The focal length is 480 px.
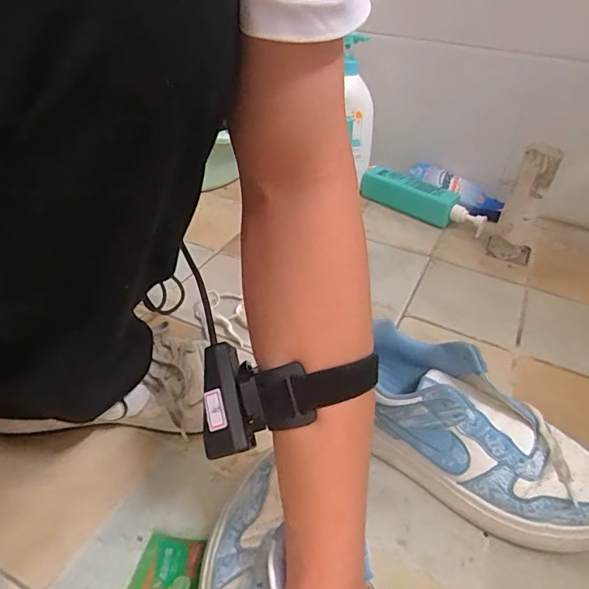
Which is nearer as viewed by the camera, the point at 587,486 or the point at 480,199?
the point at 587,486

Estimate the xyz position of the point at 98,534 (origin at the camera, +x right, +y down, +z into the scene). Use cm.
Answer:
(-16.5, 20.2, 42.4)

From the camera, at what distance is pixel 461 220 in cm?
81.4

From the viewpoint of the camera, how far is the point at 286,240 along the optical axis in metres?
0.274

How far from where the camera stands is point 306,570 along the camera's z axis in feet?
0.900

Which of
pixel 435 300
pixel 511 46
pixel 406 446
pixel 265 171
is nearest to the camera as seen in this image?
pixel 265 171

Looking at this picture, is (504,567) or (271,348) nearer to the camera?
(271,348)

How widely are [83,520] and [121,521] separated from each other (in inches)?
1.31

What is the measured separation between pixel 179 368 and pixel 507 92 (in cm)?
68.6

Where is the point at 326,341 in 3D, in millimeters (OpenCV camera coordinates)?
(18, 26, 271)

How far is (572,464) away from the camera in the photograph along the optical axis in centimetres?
41.7

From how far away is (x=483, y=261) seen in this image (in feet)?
2.548

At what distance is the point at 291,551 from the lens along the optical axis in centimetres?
28.8

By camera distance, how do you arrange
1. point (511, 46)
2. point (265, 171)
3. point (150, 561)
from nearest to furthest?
point (265, 171)
point (150, 561)
point (511, 46)

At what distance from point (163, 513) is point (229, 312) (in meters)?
0.267

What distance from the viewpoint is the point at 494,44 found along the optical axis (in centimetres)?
81.0

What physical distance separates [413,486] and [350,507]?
0.215 m

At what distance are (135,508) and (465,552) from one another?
29.0cm

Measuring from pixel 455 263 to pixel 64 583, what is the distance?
0.640 meters

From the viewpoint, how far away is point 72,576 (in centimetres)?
40.0

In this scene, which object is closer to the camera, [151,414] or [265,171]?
[265,171]

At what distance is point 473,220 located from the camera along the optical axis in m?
0.805

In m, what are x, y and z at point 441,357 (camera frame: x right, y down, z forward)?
(0.149, 0.063, 0.478)
